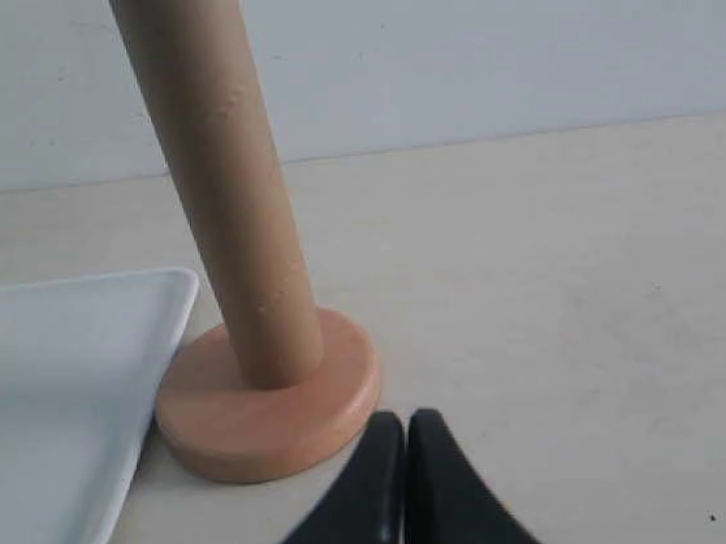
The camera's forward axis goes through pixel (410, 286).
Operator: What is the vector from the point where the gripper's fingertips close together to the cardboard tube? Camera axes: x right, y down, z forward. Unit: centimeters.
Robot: (-8.7, -12.6, 13.5)
